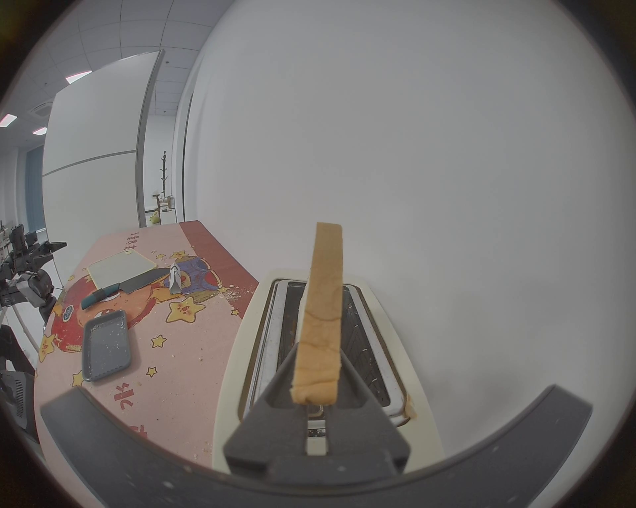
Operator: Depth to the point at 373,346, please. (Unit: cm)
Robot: 11.5
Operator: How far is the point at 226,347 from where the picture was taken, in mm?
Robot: 246
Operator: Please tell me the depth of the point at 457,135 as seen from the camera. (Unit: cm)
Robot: 11.2
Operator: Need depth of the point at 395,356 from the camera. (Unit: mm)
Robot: 111
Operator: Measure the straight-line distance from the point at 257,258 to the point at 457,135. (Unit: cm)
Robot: 43.4
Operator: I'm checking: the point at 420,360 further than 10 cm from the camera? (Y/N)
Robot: Y.
